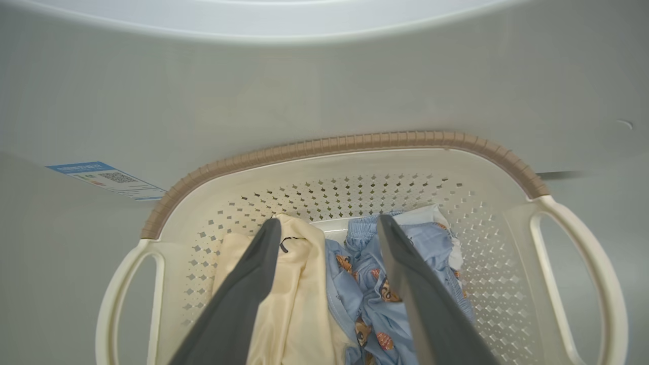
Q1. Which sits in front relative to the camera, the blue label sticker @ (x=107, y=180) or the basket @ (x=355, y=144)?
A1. the basket

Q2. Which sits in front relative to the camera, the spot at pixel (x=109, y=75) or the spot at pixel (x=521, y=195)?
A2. the spot at pixel (x=109, y=75)

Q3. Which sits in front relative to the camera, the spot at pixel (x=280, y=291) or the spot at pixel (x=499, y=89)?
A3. the spot at pixel (x=499, y=89)

